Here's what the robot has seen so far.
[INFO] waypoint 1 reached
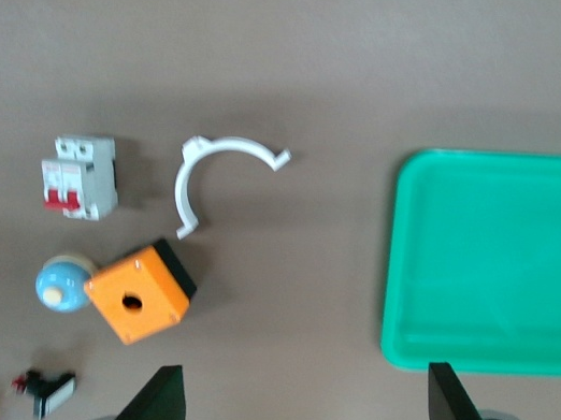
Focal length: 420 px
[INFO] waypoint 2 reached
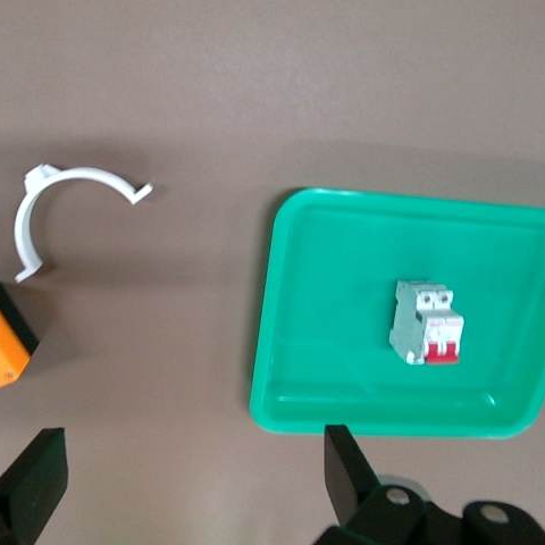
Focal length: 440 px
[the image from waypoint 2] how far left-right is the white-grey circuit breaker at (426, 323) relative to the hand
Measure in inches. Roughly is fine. Right 8 inches.
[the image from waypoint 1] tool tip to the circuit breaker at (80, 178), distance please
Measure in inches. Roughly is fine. 13 inches.
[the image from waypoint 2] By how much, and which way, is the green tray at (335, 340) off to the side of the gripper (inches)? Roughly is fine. Right 5 inches.
